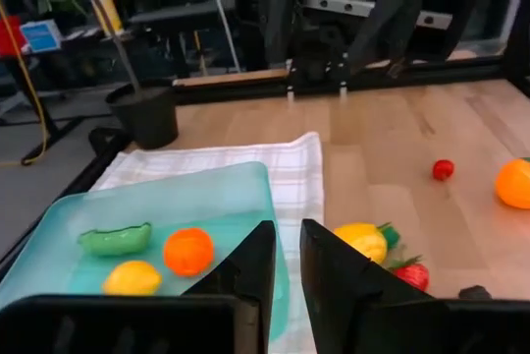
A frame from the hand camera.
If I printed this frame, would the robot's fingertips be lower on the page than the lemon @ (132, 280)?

No.

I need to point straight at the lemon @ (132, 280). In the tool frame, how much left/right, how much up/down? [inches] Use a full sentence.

It's 5.1in to the left and 5.3in down in the gripper's frame.

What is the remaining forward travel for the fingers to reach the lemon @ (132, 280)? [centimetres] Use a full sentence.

Projected onto the approach axis, the distance from the fingertips to the lemon @ (132, 280) comes to 15.1cm.

